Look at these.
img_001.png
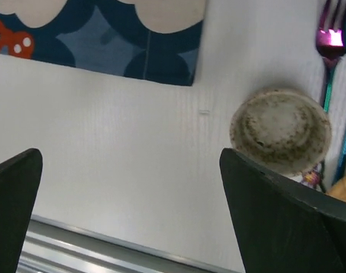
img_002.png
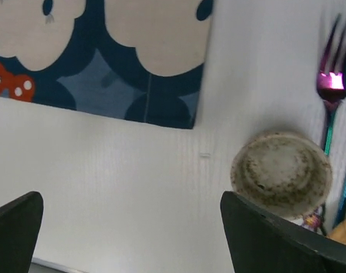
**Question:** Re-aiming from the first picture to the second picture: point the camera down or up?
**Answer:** up

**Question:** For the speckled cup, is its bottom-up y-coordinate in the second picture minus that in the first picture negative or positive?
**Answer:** negative

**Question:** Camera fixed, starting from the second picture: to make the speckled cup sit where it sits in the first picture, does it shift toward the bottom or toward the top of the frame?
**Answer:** toward the top

